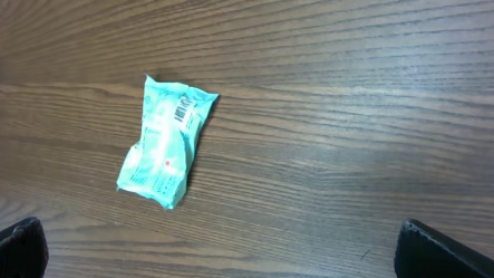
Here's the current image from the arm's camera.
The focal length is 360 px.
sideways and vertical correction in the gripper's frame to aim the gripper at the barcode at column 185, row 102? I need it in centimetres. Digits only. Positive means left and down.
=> [3.5, 7.7]
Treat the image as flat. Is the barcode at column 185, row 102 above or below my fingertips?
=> above
